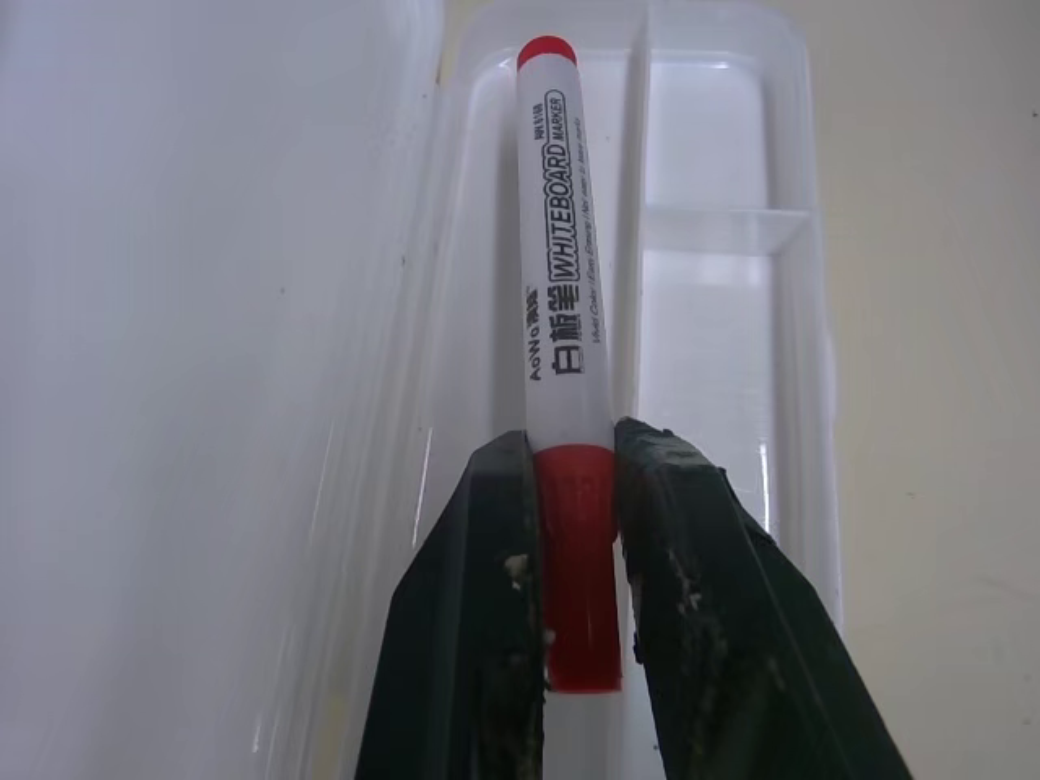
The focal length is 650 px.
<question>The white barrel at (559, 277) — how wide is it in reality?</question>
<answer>13 mm</answer>
